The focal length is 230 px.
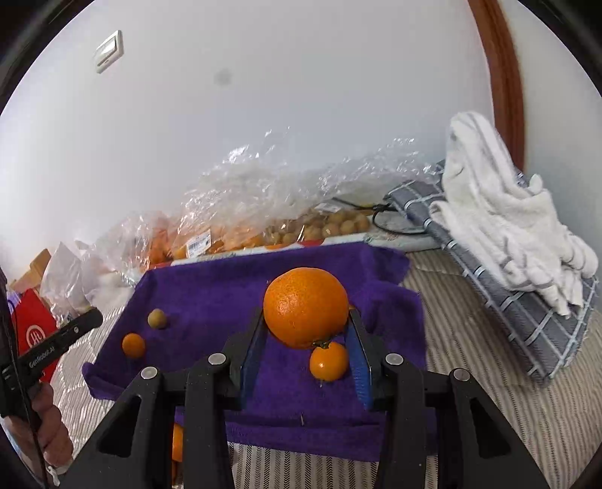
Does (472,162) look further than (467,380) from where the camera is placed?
Yes

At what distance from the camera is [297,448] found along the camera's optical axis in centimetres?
12.3

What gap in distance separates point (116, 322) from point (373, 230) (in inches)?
14.91

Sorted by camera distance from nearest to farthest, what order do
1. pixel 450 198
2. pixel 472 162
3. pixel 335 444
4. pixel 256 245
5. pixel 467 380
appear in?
pixel 467 380 → pixel 335 444 → pixel 472 162 → pixel 450 198 → pixel 256 245

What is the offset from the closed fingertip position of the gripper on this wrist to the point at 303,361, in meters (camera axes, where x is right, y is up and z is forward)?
(-0.003, -0.057, 0.062)

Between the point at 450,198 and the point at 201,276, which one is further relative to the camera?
the point at 201,276

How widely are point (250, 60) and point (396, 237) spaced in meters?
0.372

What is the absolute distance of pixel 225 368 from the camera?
0.070 metres

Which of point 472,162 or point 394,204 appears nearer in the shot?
point 472,162

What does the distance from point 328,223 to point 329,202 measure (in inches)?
1.64

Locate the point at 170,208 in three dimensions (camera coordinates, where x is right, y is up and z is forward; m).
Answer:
(-0.285, 0.101, 0.424)

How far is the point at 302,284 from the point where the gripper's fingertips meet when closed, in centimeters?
3.7

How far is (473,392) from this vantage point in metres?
0.051

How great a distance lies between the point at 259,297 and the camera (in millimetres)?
271

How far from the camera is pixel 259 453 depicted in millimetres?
131

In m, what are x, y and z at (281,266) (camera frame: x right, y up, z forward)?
(-0.029, -0.013, 0.284)

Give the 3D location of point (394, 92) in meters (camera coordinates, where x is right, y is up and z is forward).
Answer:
(0.156, 0.287, 0.311)

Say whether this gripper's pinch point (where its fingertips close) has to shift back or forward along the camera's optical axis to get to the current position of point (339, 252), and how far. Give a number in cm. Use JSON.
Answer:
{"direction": "forward", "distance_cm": 13.7}

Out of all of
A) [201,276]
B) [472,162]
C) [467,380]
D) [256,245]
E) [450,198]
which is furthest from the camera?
[256,245]

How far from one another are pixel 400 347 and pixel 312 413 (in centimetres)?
8.5

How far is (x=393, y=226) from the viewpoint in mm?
302

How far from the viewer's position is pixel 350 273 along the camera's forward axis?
25.3 centimetres

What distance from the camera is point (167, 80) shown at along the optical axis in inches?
11.11

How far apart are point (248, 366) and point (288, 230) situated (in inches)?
11.09

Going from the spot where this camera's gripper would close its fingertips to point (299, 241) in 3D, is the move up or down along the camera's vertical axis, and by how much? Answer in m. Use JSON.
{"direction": "up", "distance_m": 0.056}

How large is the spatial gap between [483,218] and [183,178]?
1.599 feet

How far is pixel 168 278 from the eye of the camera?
305 mm
